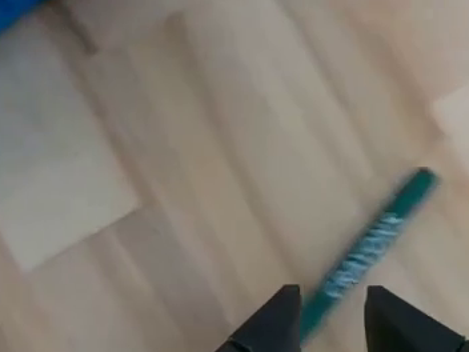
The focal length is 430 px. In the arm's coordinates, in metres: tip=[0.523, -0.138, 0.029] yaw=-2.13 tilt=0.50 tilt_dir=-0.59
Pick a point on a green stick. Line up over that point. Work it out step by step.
Green stick: pixel (369, 247)
Spot straight below the gripper: (328, 299)
Offset right in the image ≈ 0.012 m
Offset up in the image ≈ 0.016 m
Image right, in the arm's axes = (cos(yaw), sin(yaw)) = (cos(-2.13), sin(-2.13)) = (-0.531, -0.848)
Image up, in the arm's axes = (-sin(yaw), cos(yaw)) = (0.848, -0.531)
Move = offset right × image right + offset up × image up = 0.012 × (-0.531, -0.848) + 0.016 × (0.848, -0.531) = (0.007, -0.019) m
Target = tip + move = (0.523, -0.138) + (0.007, -0.019) = (0.530, -0.157) m
Length of the move = √(0.007² + (-0.019)²) = 0.02025 m
Already lined up (within 0.02 m)? 0.02025 ≥ 0.02, so no
